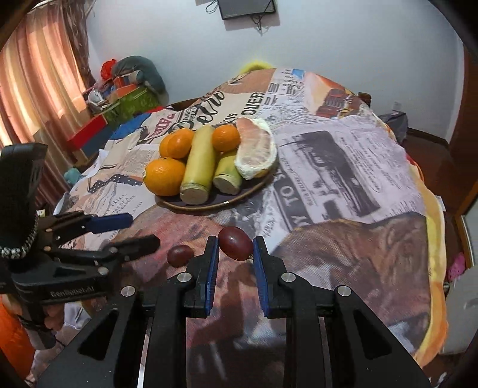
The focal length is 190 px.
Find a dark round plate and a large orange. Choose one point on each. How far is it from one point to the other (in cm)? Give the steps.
Dark round plate: at (218, 200), depth ≈ 22.2 cm
Large orange: at (163, 174), depth ≈ 20.9 cm
Offset across the image ≈ 7.2 cm
Depth offset = 22.2 - 20.9 = 1.3 cm
Straight-line distance = √(offset across the image² + depth offset²) = √(7.2² + 1.3²) = 7.3 cm
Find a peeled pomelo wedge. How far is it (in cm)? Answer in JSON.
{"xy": [256, 155], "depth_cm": 21.7}
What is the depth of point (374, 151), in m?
0.240
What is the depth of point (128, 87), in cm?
120.8
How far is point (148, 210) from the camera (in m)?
0.236
